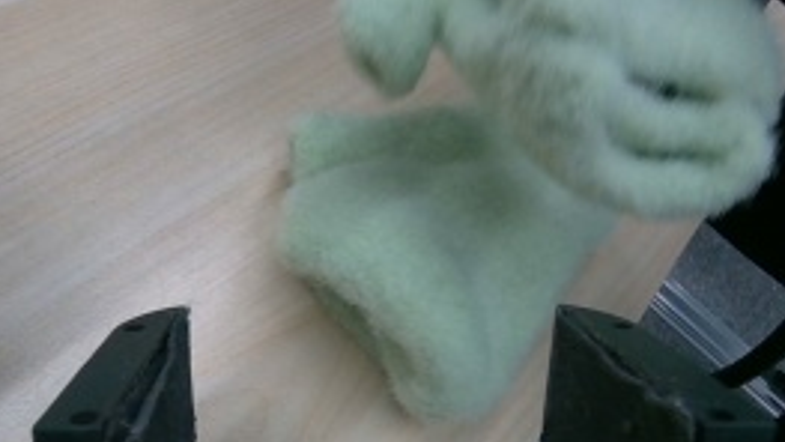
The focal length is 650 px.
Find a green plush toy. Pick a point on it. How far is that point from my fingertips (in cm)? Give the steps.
Where the fingertips would meet: at (381, 341), depth ≈ 11.2 cm
Green plush toy: at (452, 207), depth ≈ 16.5 cm
Forward = object depth − fingertip depth = 16.5 − 11.2 = 5.3 cm
Right of the fingertips ≈ 2.3 cm
Down from the fingertips ≈ -3.1 cm
Straight-line distance = √(forward² + right² + down²) = √(5.3² + 2.3² + (-3.1)²) = 6.6 cm
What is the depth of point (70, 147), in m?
0.162
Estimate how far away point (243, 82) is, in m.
0.193
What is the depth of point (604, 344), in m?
0.086
